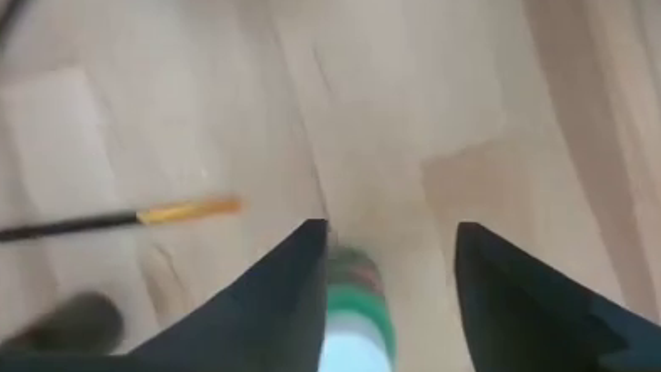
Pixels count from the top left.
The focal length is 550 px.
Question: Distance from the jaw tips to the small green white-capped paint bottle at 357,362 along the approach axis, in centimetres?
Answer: about 3.2 cm

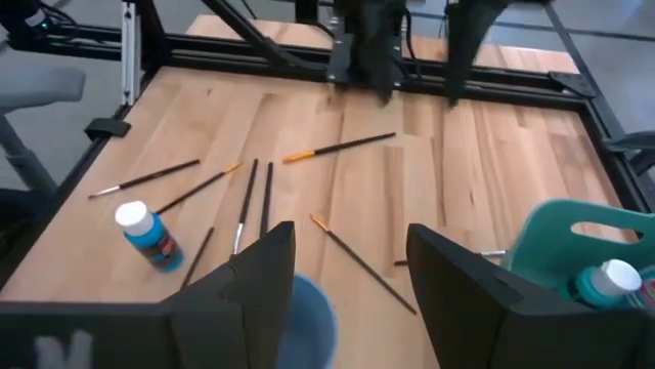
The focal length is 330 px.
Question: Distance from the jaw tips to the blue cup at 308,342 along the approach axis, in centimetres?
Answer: about 15.1 cm

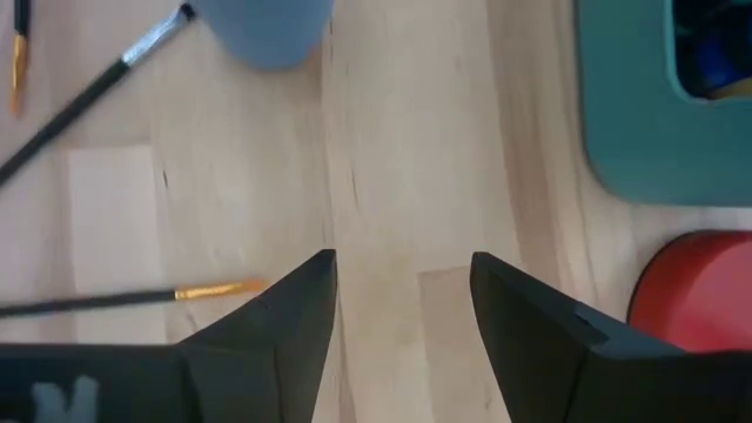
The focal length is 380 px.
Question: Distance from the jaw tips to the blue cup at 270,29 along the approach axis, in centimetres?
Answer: about 8.4 cm

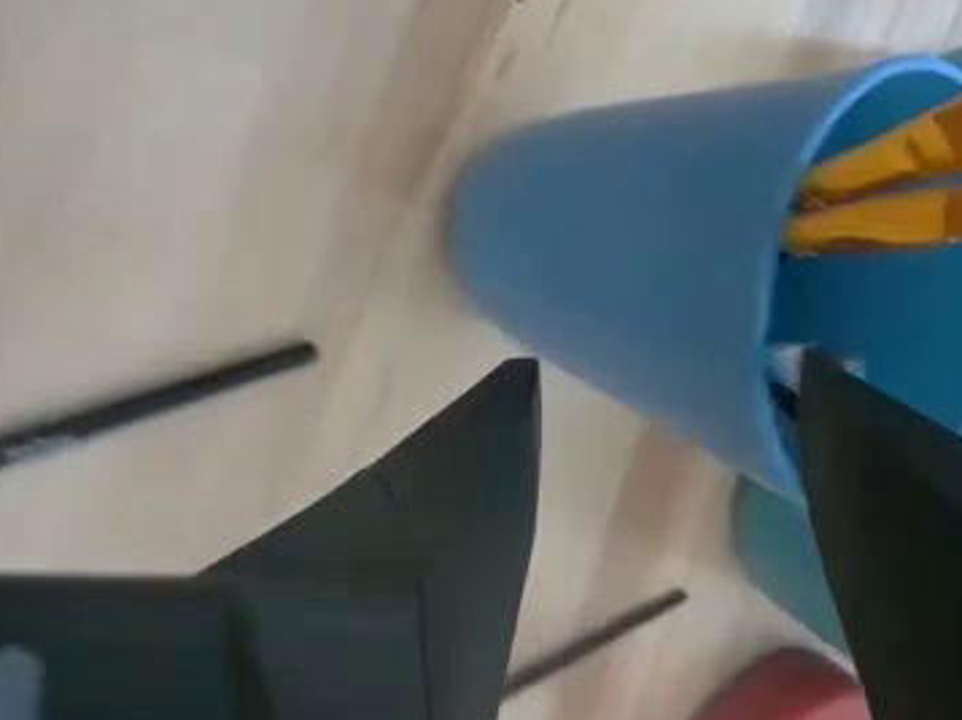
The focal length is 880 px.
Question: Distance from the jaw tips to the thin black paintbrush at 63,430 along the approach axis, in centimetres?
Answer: about 6.4 cm

